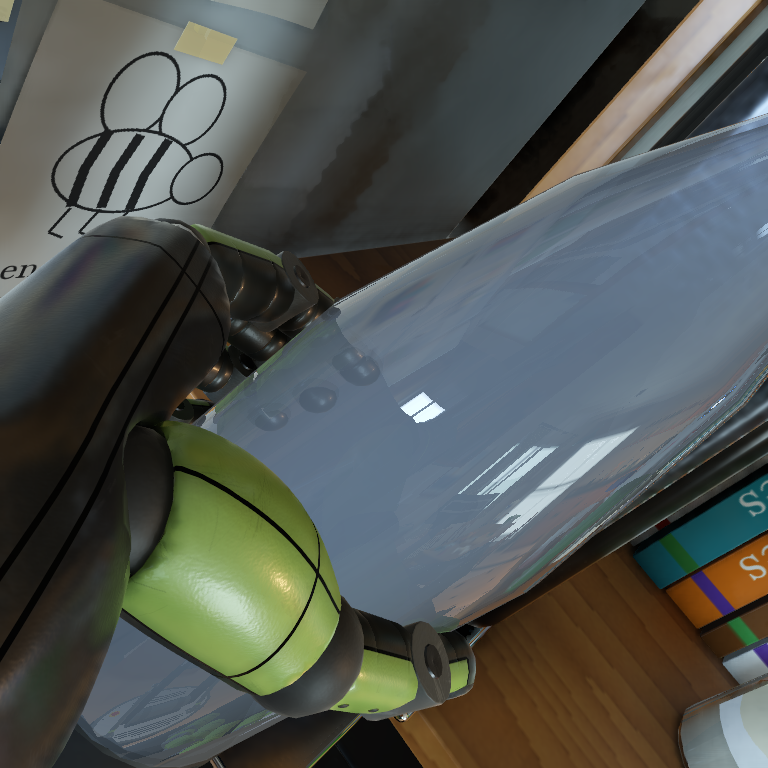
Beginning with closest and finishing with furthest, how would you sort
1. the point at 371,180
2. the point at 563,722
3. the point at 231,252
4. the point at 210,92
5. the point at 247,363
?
the point at 231,252 → the point at 247,363 → the point at 210,92 → the point at 563,722 → the point at 371,180

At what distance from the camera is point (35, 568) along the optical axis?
0.07 meters

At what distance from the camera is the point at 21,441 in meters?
0.08

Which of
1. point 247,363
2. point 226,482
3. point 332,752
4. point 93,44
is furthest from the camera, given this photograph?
point 332,752

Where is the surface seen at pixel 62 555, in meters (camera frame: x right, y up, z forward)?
(-0.035, -0.019, 0.076)

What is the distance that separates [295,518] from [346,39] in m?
0.34

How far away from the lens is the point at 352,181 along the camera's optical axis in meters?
0.51

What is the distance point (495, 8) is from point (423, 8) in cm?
7.1

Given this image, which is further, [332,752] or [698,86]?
[332,752]

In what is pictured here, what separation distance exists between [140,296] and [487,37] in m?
0.43

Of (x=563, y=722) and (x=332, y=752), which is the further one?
(x=332, y=752)

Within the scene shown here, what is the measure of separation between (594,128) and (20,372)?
0.34 meters

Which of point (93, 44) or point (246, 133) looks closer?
point (93, 44)

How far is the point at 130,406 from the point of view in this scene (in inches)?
3.82

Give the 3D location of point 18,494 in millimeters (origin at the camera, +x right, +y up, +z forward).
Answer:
(-39, -12, 76)

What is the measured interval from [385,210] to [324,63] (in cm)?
20.5

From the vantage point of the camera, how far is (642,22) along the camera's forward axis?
2.086 feet

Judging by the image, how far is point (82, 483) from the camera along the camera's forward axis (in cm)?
8.2

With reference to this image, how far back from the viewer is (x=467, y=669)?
16.5 centimetres

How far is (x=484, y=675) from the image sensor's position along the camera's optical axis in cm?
36.3

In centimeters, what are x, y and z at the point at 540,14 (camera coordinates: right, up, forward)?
(10.8, 25.4, 48.7)

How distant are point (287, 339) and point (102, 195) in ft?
0.65

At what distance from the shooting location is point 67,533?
7.8 cm
